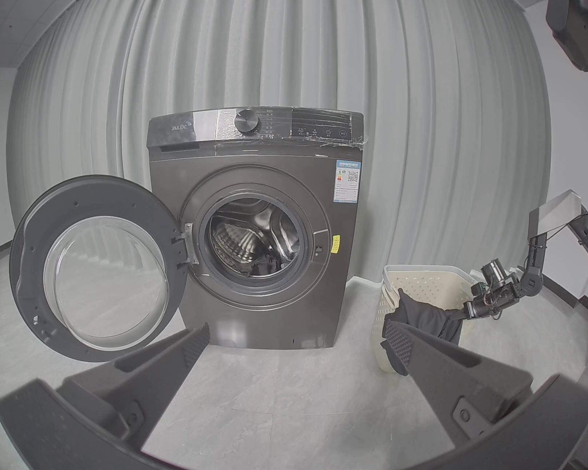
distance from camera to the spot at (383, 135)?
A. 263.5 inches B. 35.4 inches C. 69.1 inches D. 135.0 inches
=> B.
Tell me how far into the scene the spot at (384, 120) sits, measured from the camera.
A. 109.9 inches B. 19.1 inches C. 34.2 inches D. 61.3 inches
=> C.
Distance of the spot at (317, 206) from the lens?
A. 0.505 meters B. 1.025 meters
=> A.
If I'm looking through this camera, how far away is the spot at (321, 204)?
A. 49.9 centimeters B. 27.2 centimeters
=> A.
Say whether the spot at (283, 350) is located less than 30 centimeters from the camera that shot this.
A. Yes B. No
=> B.
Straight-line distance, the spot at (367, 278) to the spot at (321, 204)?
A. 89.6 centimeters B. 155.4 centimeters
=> A.
